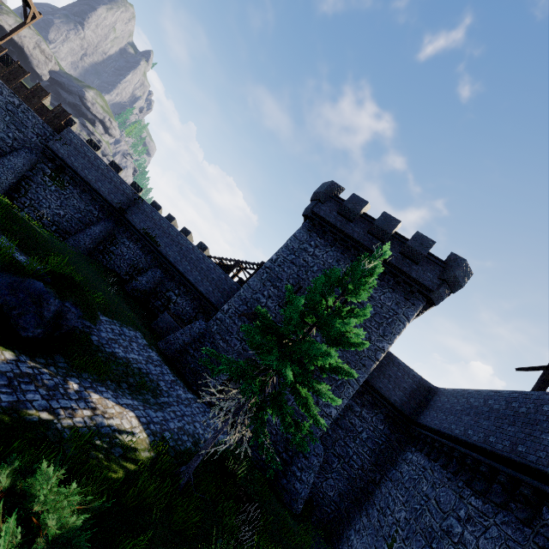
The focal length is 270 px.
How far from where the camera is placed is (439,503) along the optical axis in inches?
406

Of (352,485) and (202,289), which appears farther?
(202,289)

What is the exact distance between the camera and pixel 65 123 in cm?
2828

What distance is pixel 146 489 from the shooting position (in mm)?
7496

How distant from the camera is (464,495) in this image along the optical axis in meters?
9.52

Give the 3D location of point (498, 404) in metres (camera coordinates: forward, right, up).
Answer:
(10.55, 8.62, -4.99)

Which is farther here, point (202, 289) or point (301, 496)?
point (202, 289)

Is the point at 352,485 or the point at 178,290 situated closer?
the point at 352,485

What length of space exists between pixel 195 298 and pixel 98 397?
14.5 meters

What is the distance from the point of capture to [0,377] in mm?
6781

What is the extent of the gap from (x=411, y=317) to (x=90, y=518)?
16.9m

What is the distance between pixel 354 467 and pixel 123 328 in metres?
16.2

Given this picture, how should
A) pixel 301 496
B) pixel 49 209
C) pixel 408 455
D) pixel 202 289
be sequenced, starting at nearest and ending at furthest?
pixel 301 496 < pixel 408 455 < pixel 202 289 < pixel 49 209

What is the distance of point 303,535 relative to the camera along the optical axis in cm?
1197

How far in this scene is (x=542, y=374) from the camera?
11156 mm

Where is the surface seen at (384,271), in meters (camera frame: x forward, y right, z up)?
(17.91, 7.19, 0.20)

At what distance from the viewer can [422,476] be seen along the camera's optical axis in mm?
12602

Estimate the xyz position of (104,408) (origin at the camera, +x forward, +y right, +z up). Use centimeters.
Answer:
(887, -550, -434)

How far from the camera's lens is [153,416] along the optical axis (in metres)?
10.8

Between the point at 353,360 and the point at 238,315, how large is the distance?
7681 mm

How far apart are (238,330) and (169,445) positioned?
345 inches

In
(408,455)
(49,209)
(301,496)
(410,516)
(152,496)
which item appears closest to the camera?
(152,496)

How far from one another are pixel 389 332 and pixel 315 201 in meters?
10.6
